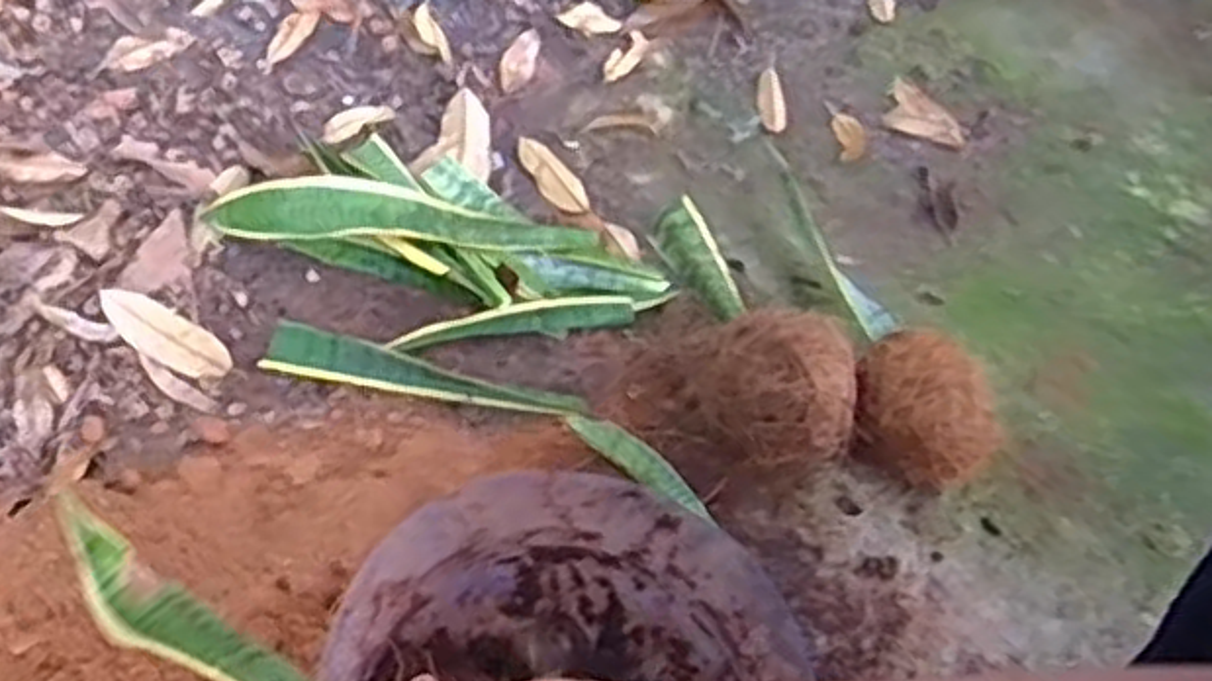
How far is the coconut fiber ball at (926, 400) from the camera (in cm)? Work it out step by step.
Opposite edges: (926, 327), (926, 490)
Physical size ≈ 12.7 cm
Apparent size = 490 - 327 = 163 px
Focal length ≈ 1180 px
Depth = focal length * physical size / apparent size = 1180 * 12.7 / 163 = 91.9 cm
